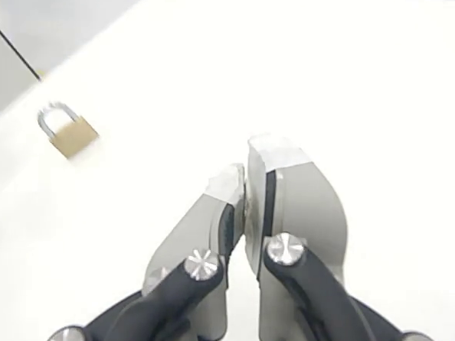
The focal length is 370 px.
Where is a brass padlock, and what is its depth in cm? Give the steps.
Position in the image: (70, 138)
Endpoints: (51, 142), (78, 115)
Span in the image = √((78 - 51)² + (142 - 115)²) = 38 px
Real span ≈ 4.2 cm
Depth = focal length · real span / span in the image = 370 · 4.2 / 38 = 40.9 cm
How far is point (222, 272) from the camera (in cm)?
8.5
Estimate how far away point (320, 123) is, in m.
0.297
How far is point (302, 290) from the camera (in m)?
0.079
